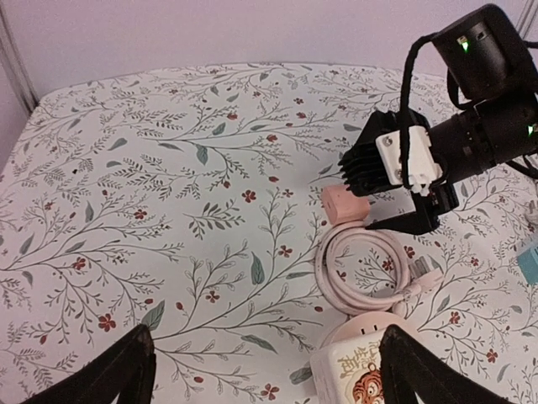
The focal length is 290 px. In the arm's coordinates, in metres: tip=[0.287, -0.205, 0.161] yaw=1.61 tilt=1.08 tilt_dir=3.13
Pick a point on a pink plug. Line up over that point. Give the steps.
Pink plug: pixel (342, 206)
Going straight down, the gripper lands at: (250, 369)
Gap right in the image ≈ 0.092 m
Gap up in the image ≈ 0.160 m
Image right, in the arm's axes = (cos(yaw), sin(yaw)) = (cos(1.61), sin(1.61)) = (-0.039, 0.999)
Image up, in the arm's axes = (-sin(yaw), cos(yaw)) = (-0.999, -0.039)
Move = gap right · image right + gap up · image up = 0.092 · (-0.039, 0.999) + 0.160 · (-0.999, -0.039) = (-0.163, 0.086) m
New position = tip + move = (0.287, -0.205) + (-0.163, 0.086) = (0.124, -0.119) m
Length of the move = √((-0.163)² + 0.086²) = 0.184 m
Already lined up (within 0.02 m)? 0.184 ≥ 0.02, so no
